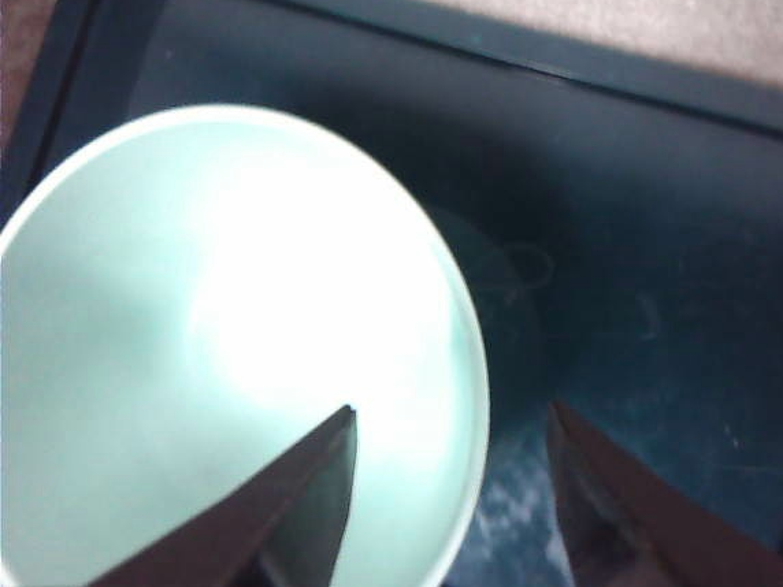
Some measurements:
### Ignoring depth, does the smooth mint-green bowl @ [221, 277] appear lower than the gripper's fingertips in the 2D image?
no

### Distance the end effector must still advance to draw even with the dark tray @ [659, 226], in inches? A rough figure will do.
2in

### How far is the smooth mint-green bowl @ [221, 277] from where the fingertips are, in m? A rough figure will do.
0.09m

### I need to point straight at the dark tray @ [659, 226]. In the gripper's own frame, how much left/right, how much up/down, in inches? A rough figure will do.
2in to the right, 1in up

